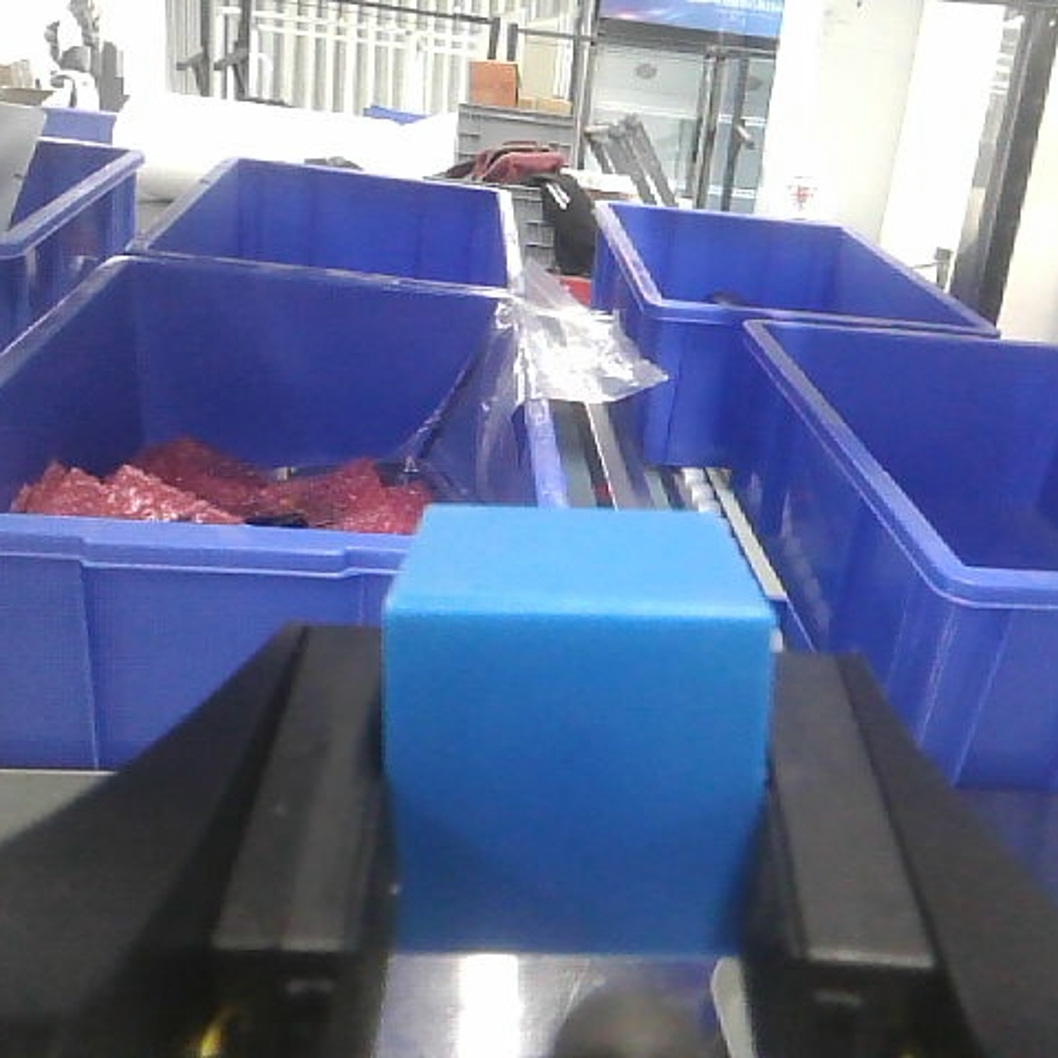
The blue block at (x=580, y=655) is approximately 1.3 inches in width.
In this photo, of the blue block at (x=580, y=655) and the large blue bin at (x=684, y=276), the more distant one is the large blue bin.
